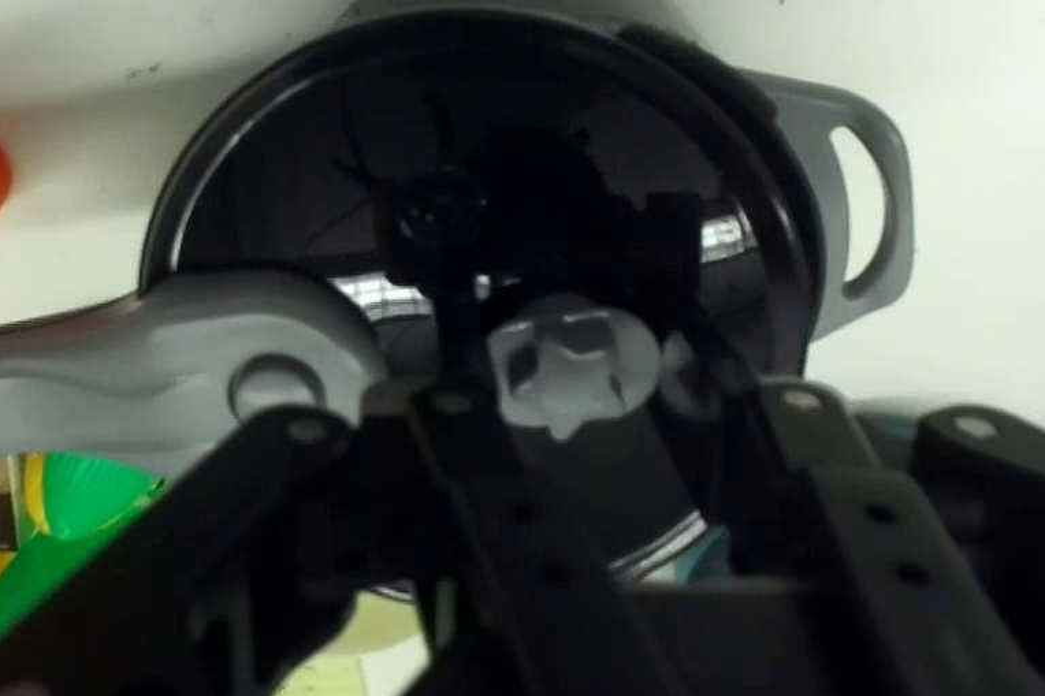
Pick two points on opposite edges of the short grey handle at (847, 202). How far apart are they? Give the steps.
True span ≈ 4.7 cm
Opposite edges: (817, 84), (875, 310)
Span in pixels = √((875 - 817)² + (310 - 84)²) = 233 px
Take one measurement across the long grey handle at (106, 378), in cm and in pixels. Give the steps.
True span ≈ 3.1 cm
Opposite edges: (89, 308), (129, 465)
Span in pixels = √((129 - 89)² + (465 - 308)²) = 162 px
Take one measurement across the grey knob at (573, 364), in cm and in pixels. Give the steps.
True span ≈ 2.2 cm
Opposite edges: (547, 299), (596, 421)
Span in pixels = √((596 - 547)² + (421 - 299)²) = 131 px
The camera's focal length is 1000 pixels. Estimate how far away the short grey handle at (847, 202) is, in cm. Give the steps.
Distance from the camera = focal length × true span / span in pixels = 1000 × 4.7 / 233 = 20.2 cm
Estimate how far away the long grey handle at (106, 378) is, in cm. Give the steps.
Distance from the camera = focal length × true span / span in pixels = 1000 × 3.1 / 162 = 19.1 cm
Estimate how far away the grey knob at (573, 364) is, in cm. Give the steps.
Distance from the camera = focal length × true span / span in pixels = 1000 × 2.2 / 131 = 16.8 cm
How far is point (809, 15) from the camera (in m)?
0.247
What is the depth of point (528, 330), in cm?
16.4
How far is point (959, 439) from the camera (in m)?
0.116
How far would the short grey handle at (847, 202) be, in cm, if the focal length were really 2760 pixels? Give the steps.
Distance from the camera = focal length × true span / span in pixels = 2760 × 4.7 / 233 = 55.7 cm
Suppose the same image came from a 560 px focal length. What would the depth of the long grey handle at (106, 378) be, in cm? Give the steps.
Distance from the camera = focal length × true span / span in pixels = 560 × 3.1 / 162 = 10.7 cm
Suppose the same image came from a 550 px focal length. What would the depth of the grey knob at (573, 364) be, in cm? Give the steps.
Distance from the camera = focal length × true span / span in pixels = 550 × 2.2 / 131 = 9.2 cm
